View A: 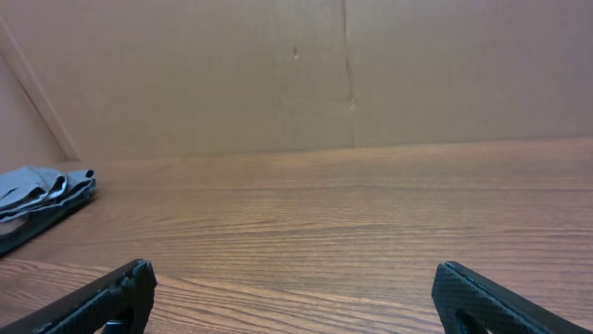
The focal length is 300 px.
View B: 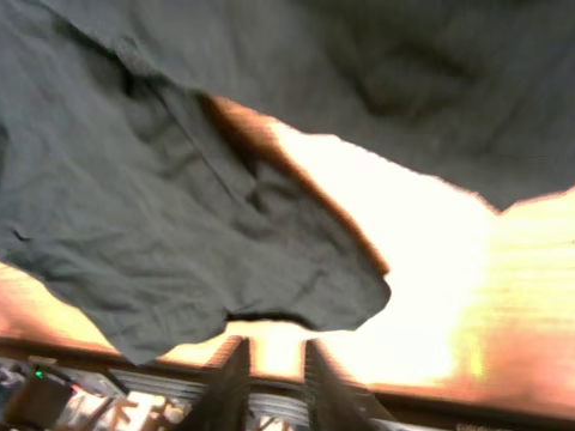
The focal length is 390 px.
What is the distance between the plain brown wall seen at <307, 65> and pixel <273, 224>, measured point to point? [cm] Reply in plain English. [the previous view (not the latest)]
Looks like 32.7 centimeters.
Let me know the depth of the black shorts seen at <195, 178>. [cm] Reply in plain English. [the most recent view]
Maybe 22.0 centimeters.
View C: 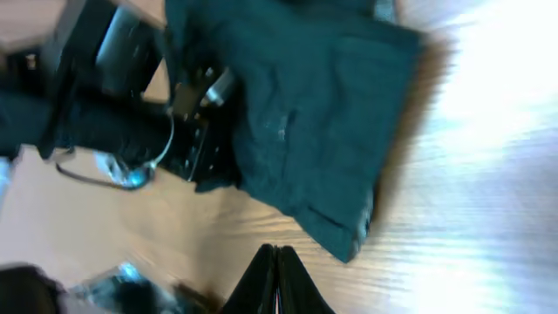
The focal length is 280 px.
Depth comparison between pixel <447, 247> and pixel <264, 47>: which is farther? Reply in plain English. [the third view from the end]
pixel <264, 47>
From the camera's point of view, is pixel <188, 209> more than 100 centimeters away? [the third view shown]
nope
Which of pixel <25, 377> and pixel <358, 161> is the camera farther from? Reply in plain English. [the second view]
That would be pixel <25, 377>.
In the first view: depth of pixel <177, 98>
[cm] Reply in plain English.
Somewhere near 70.8 centimeters.
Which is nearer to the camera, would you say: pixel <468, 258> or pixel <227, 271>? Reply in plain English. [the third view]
Looks like pixel <468, 258>.
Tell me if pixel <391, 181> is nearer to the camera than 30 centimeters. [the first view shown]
nope
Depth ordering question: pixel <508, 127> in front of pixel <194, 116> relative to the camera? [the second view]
yep
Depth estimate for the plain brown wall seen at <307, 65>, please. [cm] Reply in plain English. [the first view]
Roughly 59.4 centimeters from the viewpoint.
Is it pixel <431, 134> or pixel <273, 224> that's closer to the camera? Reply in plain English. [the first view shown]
Pixel <273, 224>, by the look of it.
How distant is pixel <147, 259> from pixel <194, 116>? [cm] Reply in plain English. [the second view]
13.4 centimeters or so.
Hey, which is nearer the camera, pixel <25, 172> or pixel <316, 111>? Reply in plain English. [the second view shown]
That's pixel <316, 111>.
